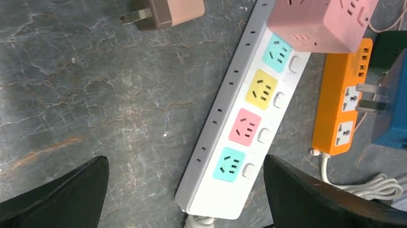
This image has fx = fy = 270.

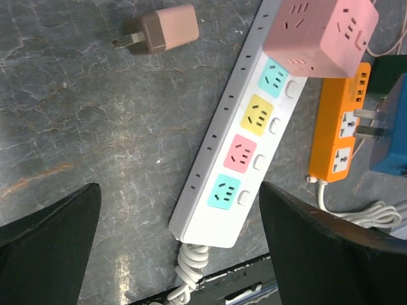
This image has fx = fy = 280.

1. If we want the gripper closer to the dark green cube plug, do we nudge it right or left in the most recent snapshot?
right
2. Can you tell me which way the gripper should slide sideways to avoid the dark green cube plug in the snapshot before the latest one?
left
